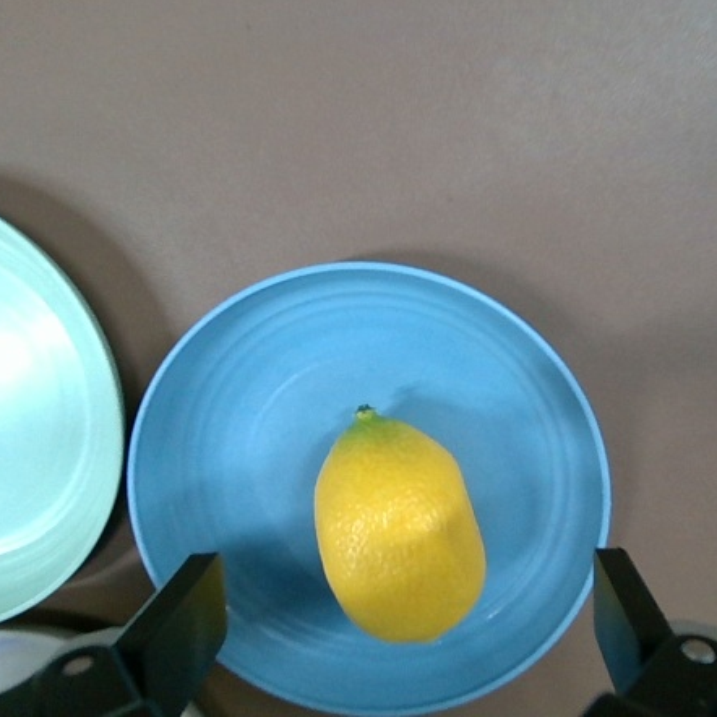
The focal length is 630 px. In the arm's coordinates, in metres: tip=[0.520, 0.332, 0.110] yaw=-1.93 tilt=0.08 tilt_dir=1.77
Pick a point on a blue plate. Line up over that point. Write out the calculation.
Blue plate: pixel (239, 427)
Where the gripper would land: (434, 461)
Offset right in the picture ≈ -0.087 m
Offset up in the picture ≈ 0.001 m
Picture right, in the arm's axes = (cos(yaw), sin(yaw)) = (cos(-1.93), sin(-1.93)) = (-0.352, -0.936)
Picture up, in the arm's axes = (-sin(yaw), cos(yaw)) = (0.936, -0.352)
Move = offset right × picture right + offset up × picture up = -0.087 × (-0.352, -0.936) + 0.001 × (0.936, -0.352) = (0.032, 0.081) m
New position = tip + move = (0.520, 0.332) + (0.032, 0.081) = (0.552, 0.413) m
Distance to move = √(0.032² + 0.081²) = 0.087 m
Already lined up (within 0.02 m)? 0.087 ≥ 0.02, so no
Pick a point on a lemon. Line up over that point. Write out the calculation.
Lemon: pixel (401, 528)
Where the gripper would land: (434, 461)
Offset right in the picture ≈ -0.010 m
Offset up in the picture ≈ -0.019 m
Picture right, in the arm's axes = (cos(yaw), sin(yaw)) = (cos(-1.93), sin(-1.93)) = (-0.352, -0.936)
Picture up, in the arm's axes = (-sin(yaw), cos(yaw)) = (0.936, -0.352)
Move = offset right × picture right + offset up × picture up = -0.010 × (-0.352, -0.936) + (-0.019) × (0.936, -0.352) = (-0.014, 0.016) m
New position = tip + move = (0.520, 0.332) + (-0.014, 0.016) = (0.506, 0.348) m
Distance to move = √((-0.014)² + 0.016²) = 0.021 m
Already lined up (within 0.02 m)? 0.021 ≥ 0.02, so no
